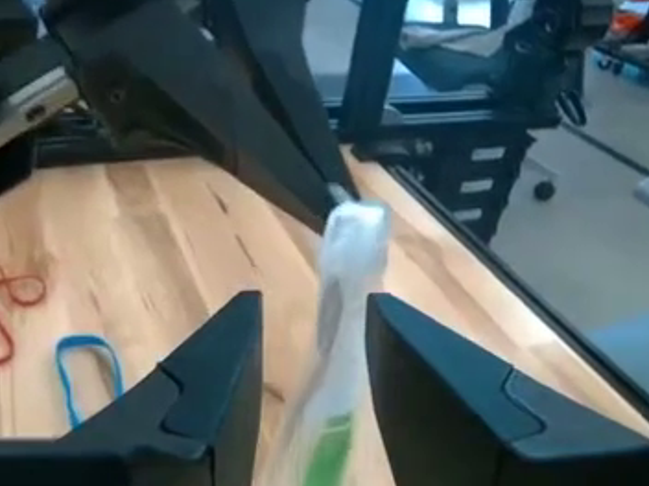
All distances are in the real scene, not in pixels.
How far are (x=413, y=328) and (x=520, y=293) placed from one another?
1.323ft

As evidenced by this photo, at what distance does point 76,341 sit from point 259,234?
17.1cm

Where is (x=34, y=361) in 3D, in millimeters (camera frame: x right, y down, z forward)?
(-168, 69, 331)

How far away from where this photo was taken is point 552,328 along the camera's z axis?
1.449 feet

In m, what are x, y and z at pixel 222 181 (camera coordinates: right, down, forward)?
(-0.092, -0.055, 0.529)

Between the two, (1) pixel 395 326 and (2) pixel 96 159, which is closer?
(1) pixel 395 326

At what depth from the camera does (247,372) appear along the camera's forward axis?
7.8 cm

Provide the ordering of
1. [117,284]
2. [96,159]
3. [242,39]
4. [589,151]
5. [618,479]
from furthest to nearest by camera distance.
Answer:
[589,151]
[96,159]
[117,284]
[242,39]
[618,479]

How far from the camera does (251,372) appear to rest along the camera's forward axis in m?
0.08

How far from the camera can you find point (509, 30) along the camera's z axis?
721 mm

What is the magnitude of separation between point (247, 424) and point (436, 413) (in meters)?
0.03

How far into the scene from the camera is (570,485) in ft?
0.17

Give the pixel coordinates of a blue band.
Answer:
[91,367]

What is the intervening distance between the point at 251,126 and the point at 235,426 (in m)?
0.10

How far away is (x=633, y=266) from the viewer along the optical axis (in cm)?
182.5

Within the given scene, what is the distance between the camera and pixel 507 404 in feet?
0.23

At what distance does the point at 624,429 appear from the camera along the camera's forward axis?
6.6cm

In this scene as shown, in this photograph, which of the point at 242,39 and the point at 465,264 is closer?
the point at 242,39
